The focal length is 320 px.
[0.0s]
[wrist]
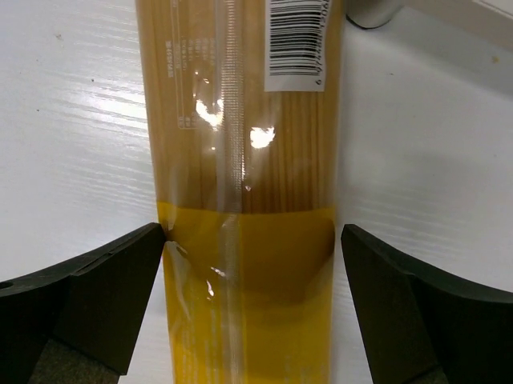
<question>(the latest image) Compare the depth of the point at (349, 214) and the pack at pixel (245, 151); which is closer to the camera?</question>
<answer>the pack at pixel (245, 151)</answer>
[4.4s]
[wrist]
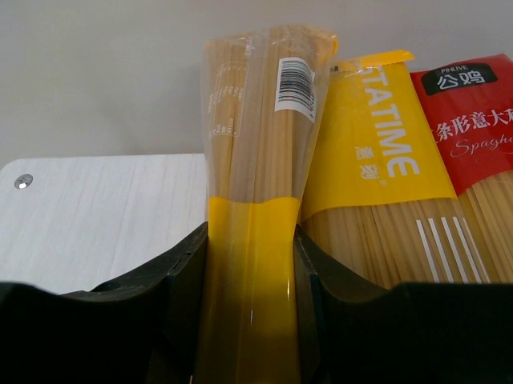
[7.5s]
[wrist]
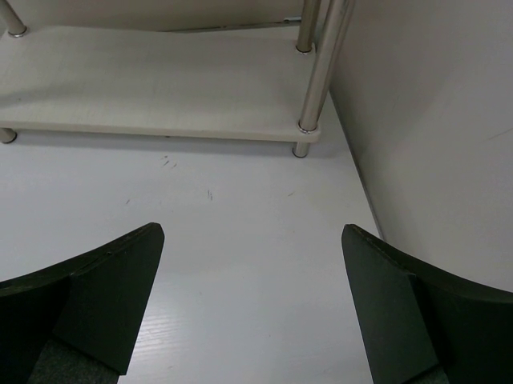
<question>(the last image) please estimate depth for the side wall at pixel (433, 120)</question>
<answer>35.2 centimeters</answer>
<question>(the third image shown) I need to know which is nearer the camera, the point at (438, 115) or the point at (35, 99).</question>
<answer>the point at (438, 115)</answer>
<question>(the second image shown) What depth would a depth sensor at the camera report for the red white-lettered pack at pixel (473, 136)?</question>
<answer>17.2 centimeters</answer>
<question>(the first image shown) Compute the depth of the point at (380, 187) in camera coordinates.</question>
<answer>15.6 centimeters</answer>
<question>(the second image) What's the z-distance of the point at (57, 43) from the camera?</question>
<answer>22.1 centimeters</answer>
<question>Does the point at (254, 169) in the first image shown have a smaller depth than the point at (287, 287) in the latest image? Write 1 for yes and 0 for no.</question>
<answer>1</answer>
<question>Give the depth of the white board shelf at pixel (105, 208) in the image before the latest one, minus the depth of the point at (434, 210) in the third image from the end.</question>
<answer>3.9 centimeters</answer>
